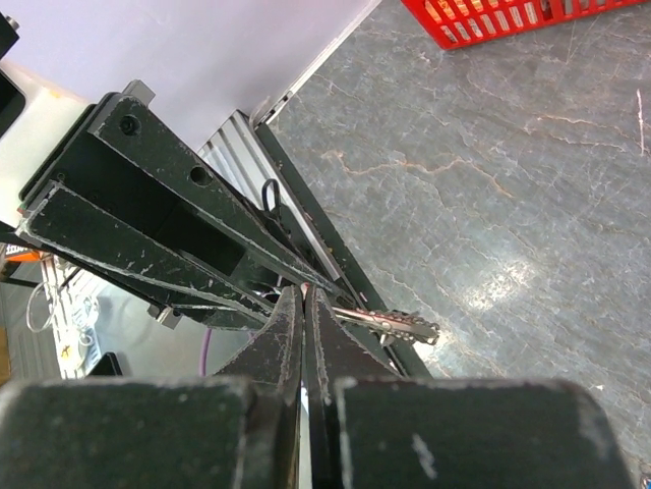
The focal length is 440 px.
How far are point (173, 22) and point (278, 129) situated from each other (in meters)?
0.202

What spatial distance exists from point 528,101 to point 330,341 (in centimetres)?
48.1

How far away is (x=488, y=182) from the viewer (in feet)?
1.597

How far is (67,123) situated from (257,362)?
0.139 meters

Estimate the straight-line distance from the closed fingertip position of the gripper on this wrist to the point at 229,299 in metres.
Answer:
0.039

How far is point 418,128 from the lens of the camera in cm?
54.7

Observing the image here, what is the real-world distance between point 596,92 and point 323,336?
1.573ft

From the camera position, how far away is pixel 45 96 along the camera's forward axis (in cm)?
16.2

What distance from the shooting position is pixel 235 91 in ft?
2.307

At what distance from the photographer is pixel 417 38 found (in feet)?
1.897

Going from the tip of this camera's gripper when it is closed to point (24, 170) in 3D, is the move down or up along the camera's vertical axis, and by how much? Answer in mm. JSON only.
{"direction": "up", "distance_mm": 46}

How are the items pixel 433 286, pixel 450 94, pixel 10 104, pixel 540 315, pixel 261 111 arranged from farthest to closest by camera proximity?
pixel 261 111
pixel 450 94
pixel 433 286
pixel 540 315
pixel 10 104

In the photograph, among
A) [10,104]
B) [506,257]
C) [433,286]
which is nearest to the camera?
[10,104]

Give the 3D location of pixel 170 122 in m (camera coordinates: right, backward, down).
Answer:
(-0.247, -0.688, -0.193)

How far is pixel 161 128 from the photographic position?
169mm

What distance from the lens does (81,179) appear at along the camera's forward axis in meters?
0.167

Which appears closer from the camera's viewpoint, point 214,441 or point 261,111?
point 214,441

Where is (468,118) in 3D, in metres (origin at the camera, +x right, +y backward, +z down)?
(0.166, -0.516, -0.147)

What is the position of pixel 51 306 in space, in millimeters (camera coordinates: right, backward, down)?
(-550, -853, 123)

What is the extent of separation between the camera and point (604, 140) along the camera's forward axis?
1.434 feet

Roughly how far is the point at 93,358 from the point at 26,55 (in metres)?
0.509

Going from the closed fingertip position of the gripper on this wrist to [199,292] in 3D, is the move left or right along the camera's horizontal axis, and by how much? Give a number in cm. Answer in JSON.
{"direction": "left", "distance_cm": 4.3}

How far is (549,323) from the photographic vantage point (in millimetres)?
425

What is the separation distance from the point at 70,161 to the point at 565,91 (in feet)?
1.576

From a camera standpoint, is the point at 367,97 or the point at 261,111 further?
the point at 261,111

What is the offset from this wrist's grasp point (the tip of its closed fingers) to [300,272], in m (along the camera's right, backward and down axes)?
(-0.003, -0.030, -0.007)

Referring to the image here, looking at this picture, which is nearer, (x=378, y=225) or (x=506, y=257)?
(x=506, y=257)
